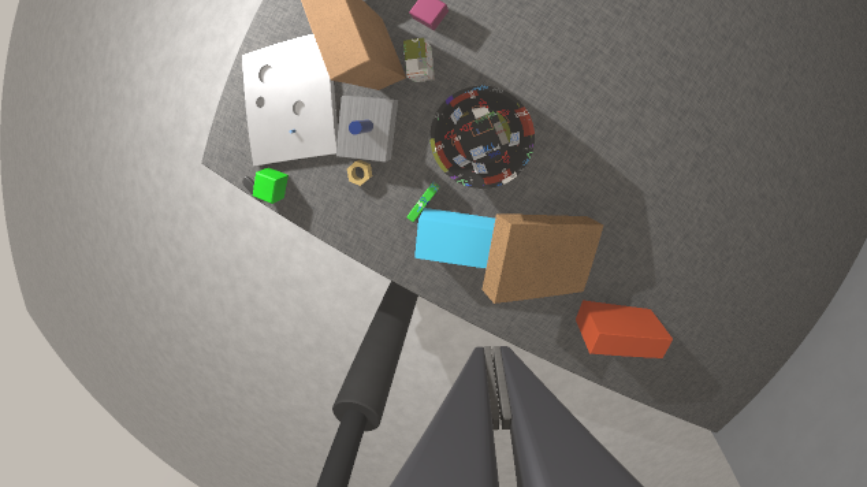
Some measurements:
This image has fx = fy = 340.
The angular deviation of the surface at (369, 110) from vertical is 90°.
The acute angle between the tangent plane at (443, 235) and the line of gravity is 90°.
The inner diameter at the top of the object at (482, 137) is 3.9 inches.
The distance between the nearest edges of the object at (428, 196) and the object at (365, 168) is 2.5 inches.
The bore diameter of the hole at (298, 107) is 0.7 inches.
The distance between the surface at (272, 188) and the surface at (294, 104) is 4.1 inches.
